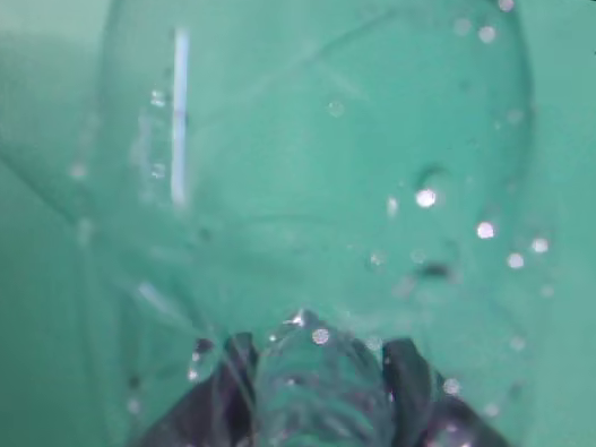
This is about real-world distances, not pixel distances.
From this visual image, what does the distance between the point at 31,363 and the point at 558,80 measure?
30.5cm

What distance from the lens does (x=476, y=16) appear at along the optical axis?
39.0 cm

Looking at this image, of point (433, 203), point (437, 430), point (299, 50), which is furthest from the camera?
point (299, 50)

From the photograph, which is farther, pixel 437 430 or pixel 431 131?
pixel 431 131

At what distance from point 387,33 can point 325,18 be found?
0.045 meters

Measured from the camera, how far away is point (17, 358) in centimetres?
22.3

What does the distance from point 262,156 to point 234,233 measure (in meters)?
0.055

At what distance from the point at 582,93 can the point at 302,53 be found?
173 millimetres

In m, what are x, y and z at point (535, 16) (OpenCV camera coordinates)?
(0.166, -0.144, 0.380)

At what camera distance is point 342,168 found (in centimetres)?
30.6

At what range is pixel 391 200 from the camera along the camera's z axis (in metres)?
0.295

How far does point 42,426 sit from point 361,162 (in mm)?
196

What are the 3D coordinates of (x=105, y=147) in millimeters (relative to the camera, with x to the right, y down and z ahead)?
(-109, -43, 320)

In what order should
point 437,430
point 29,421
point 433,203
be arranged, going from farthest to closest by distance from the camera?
point 433,203
point 29,421
point 437,430

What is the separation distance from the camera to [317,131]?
32.3 cm

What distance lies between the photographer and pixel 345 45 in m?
0.375

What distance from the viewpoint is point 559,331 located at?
20.1 cm

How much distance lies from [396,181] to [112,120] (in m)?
0.170

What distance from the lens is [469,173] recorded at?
301mm

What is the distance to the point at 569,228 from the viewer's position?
0.236 meters

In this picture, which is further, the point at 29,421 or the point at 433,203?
the point at 433,203

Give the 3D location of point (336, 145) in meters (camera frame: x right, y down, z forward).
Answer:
(0.022, -0.045, 0.316)

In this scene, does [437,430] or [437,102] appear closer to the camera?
[437,430]
